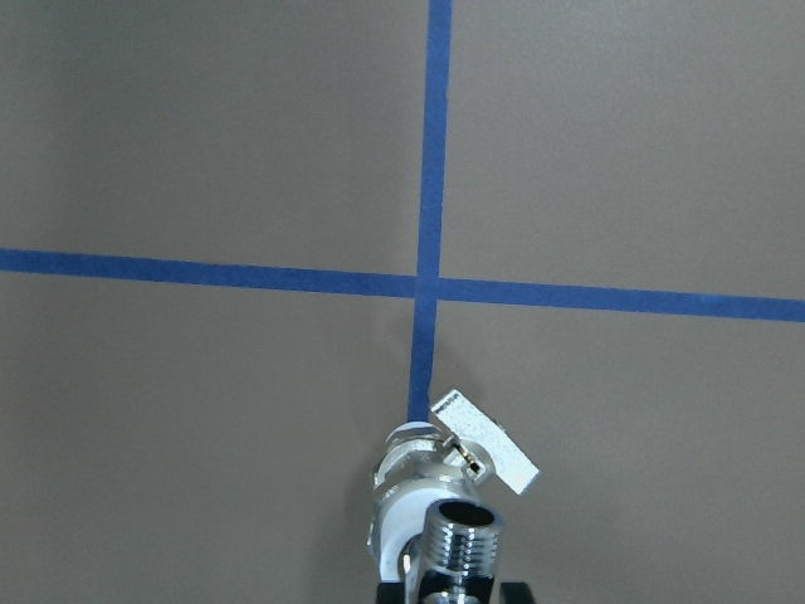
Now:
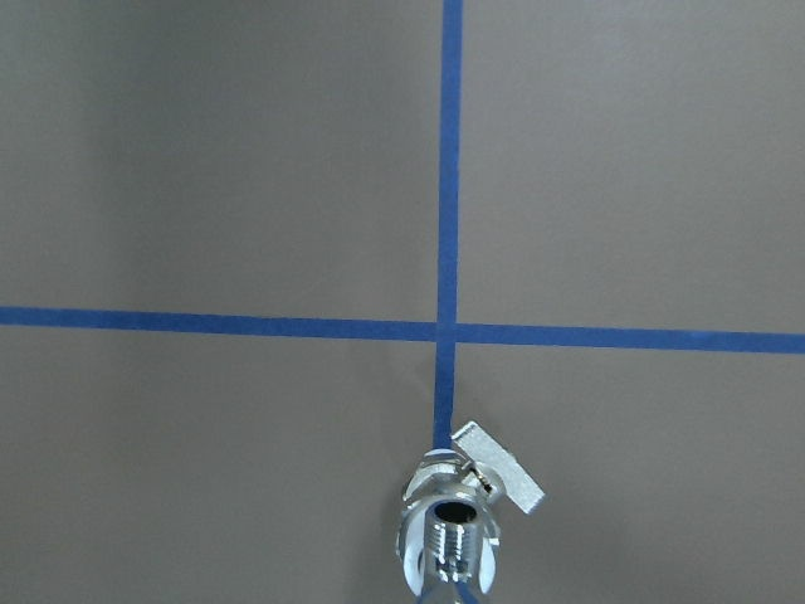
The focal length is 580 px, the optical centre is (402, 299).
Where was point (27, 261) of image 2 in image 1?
out of view
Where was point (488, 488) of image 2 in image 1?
[475, 468]
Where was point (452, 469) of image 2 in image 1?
[430, 446]
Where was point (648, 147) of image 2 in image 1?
[665, 82]
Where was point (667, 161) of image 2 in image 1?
[686, 99]
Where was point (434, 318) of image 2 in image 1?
[413, 272]
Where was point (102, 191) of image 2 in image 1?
[15, 105]
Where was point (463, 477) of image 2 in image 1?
[445, 455]
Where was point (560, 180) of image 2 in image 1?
[564, 115]
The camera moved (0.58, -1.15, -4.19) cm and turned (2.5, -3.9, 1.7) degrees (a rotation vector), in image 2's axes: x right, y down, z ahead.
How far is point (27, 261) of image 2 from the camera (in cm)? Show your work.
Same point in image 1: out of view, so can't triangulate
Depth ≈ 31.2 cm
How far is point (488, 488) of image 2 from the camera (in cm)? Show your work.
Same point in image 1: (475, 468)
Lens distortion: small
Corrected for the turn = (475, 468) rotated by (-2.5, 3.9, -1.7) degrees = (522, 495)
Parallax in x = 522 - 488 = 34 px
Pixels from centre = 522 - 402 = 120 px
Depth = (focal length × move right - pixels from centre × move ahead) / parallax = (580 × 0.58 - 120 × (-4.19)) / 34 = (336.4 - (-502.8)) / 34 = 839.2 / 34 = 24.7 cm
